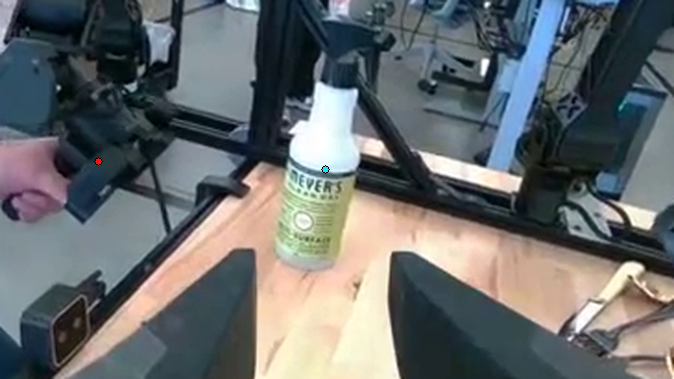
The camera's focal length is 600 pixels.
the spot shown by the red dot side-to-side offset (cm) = left by 14.9
